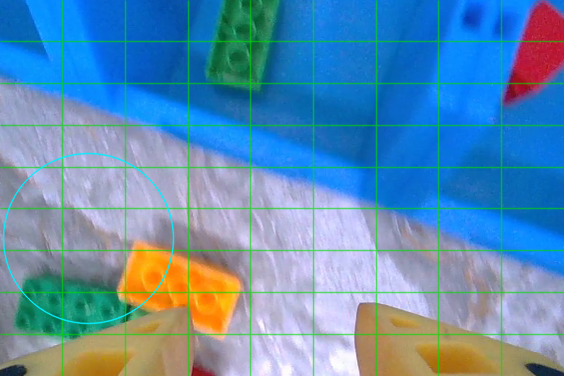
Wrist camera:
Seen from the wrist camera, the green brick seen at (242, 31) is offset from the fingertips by 1.6 centimeters to the left.
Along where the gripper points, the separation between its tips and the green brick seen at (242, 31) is 16.9 centimeters.
